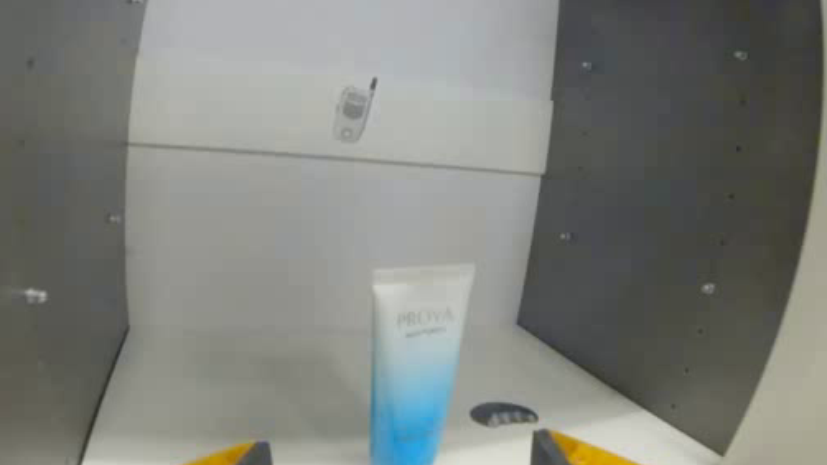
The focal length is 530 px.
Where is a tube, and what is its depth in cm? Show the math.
Position in the image: (414, 378)
Endpoints: (371, 379), (454, 381)
Apparent span = √((454 - 371)² + (381 - 379)²) = 83 px
Physical span ≈ 4.0 cm
Depth = focal length × physical span / apparent span = 530 × 4.0 / 83 = 25.5 cm
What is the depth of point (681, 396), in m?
0.319
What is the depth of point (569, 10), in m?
0.483
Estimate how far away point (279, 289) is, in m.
0.455
